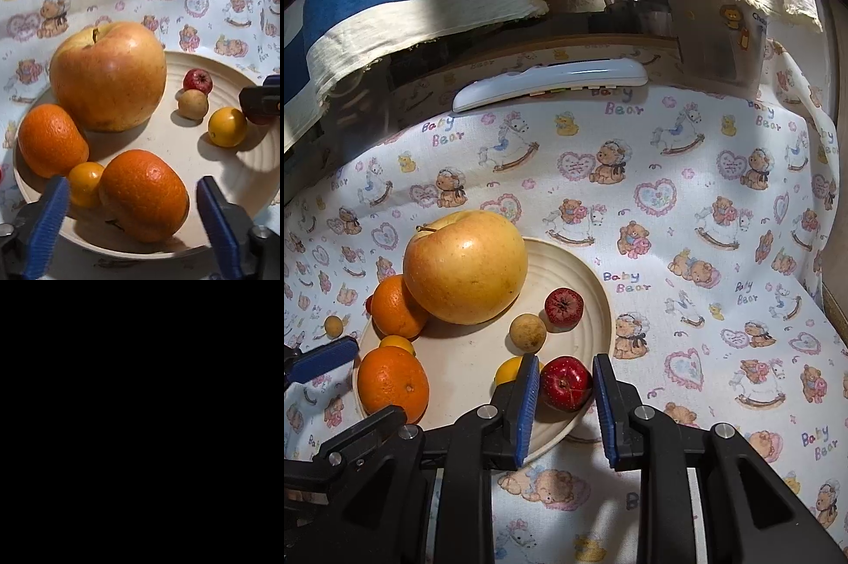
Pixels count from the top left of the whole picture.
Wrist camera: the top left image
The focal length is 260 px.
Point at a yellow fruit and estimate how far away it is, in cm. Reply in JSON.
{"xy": [84, 183], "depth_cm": 14.0}
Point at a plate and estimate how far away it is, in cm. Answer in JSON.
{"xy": [267, 177], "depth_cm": 14.1}
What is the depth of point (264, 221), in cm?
13.5
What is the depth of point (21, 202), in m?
0.163
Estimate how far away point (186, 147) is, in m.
0.182
